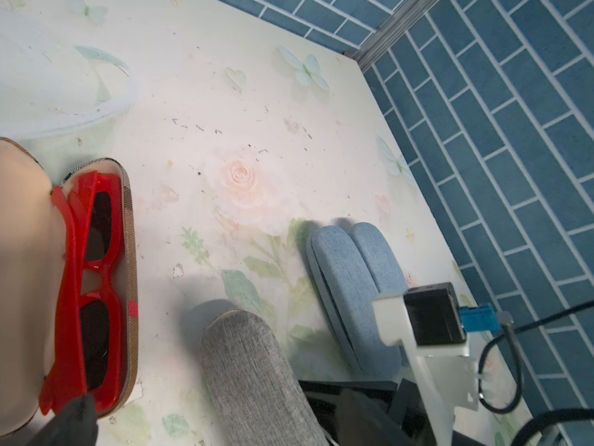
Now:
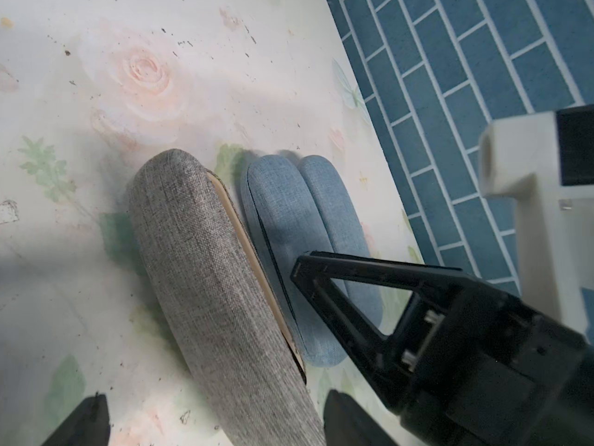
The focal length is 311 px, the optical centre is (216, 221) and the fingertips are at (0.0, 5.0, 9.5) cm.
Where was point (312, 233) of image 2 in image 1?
[362, 282]
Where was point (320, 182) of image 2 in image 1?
[367, 243]
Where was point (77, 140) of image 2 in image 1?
[207, 226]
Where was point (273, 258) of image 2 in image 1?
[331, 298]
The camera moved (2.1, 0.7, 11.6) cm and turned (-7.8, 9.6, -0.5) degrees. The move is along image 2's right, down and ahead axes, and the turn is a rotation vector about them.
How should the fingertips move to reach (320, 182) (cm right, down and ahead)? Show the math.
Same point in image 1: (367, 243)
Lens distortion: small, but non-square pixels can throw off triangulation
Estimated depth ≈ 27.5 cm
Right of the camera ≈ 9.3 cm
Down from the camera ≈ -3.3 cm
Offset = (right, down, depth) - fingertips = (9.3, -3.3, 27.5) - (0.0, 5.0, 9.5) = (9.3, -8.3, 18.0) cm
Would the fingertips close on that exact spot? no
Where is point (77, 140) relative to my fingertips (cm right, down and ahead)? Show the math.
Same point in image 1: (207, 226)
Lens distortion: small
Corrected for the turn = (207, 226) rotated by (7.8, -9.6, 0.5) degrees = (154, 183)
Parallax in x = 154 - 77 = 77 px
Pixels from centre = 154 - 216 = -62 px
Depth = (focal length * move right - pixels from centre * move ahead) / parallax = (311 * 2.1 - (-62) * 11.6) / 77 = (653.1 - (-719.2)) / 77 = 1372.3 / 77 = 17.8 cm
Right of the camera ≈ -7.9 cm
Down from the camera ≈ -4.4 cm
Offset = (right, down, depth) - fingertips = (-7.9, -4.4, 17.8) - (0.0, 5.0, 9.5) = (-7.9, -9.4, 8.3) cm
Would the fingertips close on that exact spot? no
